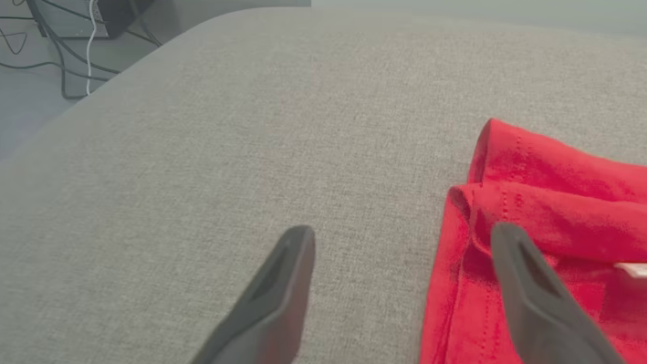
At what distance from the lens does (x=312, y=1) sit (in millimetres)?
792

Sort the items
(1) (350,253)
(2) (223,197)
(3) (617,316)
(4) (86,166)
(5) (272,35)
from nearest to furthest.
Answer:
(3) (617,316) → (1) (350,253) → (2) (223,197) → (4) (86,166) → (5) (272,35)

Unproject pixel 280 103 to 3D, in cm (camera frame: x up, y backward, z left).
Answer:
(4.9, -29.2, 2.5)

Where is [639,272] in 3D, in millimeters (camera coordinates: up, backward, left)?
(-32, -138, -110)

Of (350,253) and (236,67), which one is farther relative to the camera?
(236,67)

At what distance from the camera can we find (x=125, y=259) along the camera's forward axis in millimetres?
207

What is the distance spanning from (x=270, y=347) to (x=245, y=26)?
0.39 meters

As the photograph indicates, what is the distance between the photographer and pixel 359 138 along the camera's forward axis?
0.25 meters

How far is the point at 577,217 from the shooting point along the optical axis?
0.15 metres

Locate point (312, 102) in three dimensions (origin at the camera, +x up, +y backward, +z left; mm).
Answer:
(49, -288, 6)

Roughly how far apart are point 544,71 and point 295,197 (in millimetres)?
208

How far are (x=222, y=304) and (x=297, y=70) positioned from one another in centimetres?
19.4

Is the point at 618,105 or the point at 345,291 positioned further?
the point at 618,105

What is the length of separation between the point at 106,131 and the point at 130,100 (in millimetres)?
40

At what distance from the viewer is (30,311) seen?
7.67 inches

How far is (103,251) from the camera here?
213 mm

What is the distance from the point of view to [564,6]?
2.094 ft

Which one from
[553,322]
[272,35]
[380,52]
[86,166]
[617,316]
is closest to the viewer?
[553,322]

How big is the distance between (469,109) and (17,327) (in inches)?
9.52

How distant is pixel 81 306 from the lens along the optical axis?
192mm

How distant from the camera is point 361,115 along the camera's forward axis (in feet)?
0.88

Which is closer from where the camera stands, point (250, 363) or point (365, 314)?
point (250, 363)

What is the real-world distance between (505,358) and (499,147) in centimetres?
9.0
